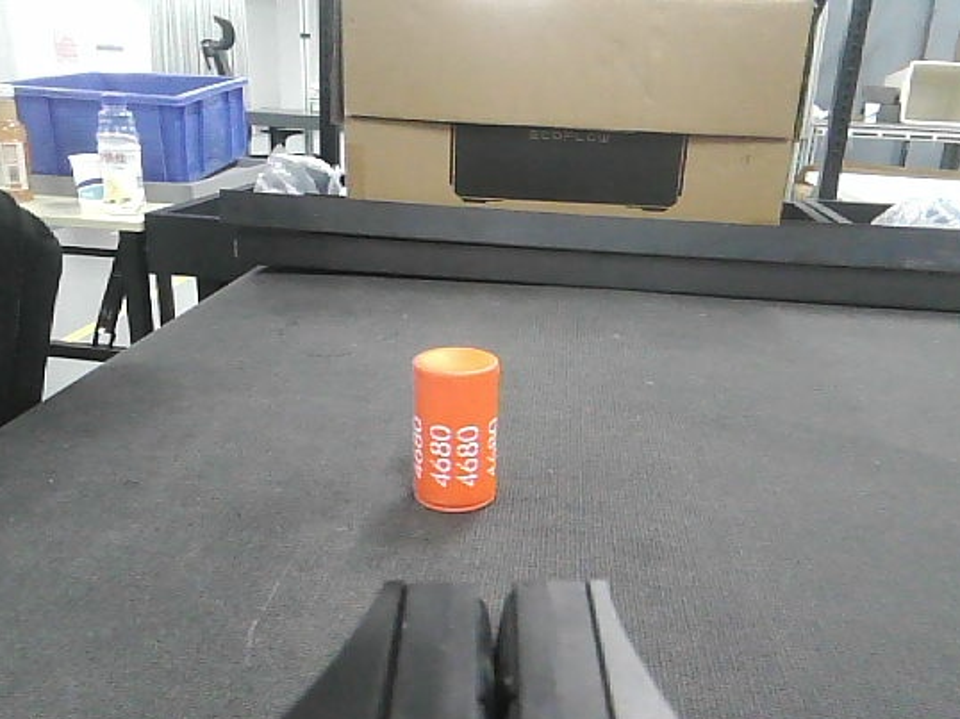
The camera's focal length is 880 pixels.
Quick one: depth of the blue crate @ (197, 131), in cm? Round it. about 153 centimeters
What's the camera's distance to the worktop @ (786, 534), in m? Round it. about 0.46 meters
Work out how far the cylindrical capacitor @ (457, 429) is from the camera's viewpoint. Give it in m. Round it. about 0.44 meters
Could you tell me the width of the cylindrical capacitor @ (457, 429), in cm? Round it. about 4 centimeters
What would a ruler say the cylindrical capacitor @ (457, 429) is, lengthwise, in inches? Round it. about 3 inches
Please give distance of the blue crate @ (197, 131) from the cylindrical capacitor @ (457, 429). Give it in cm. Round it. about 128 centimeters
